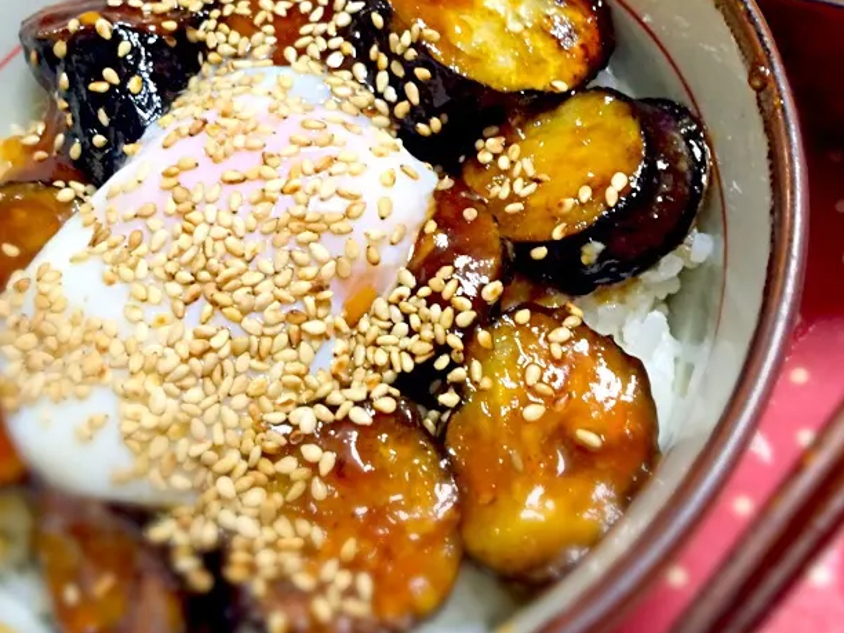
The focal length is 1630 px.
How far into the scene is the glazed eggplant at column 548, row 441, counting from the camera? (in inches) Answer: 9.6
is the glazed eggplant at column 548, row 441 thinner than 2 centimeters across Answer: no
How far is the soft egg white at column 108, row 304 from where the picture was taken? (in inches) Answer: 10.1
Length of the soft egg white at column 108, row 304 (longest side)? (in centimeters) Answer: 7.6
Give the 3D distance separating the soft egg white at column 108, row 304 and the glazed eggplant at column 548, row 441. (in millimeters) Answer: 72
